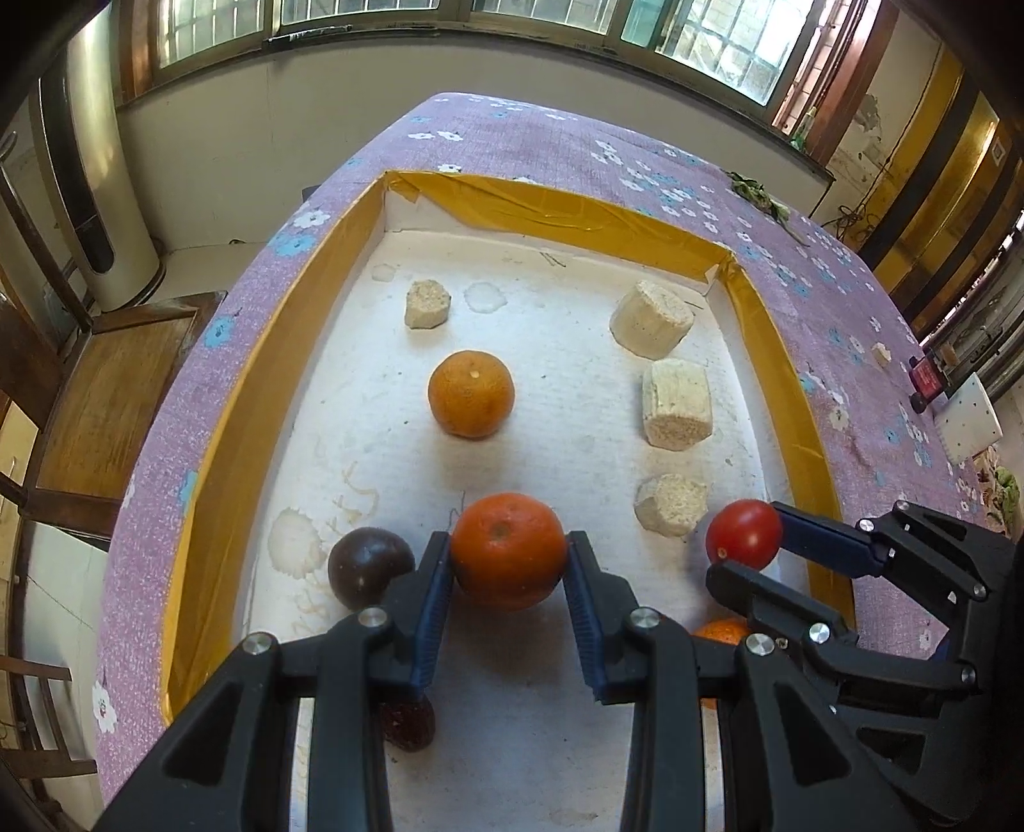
- Which direction should the orange @ [506, 541] be nudged, left or right, to bring it sideways toward the red fruit @ [744, 532] in the picture?
1: left
2: right
- 2
- If I put my fingers on the right side of the red fruit @ [744, 532], from the camera's view, are they between the red fruit @ [744, 532] and the orange @ [506, 541]?
1: yes
2: no
- 2
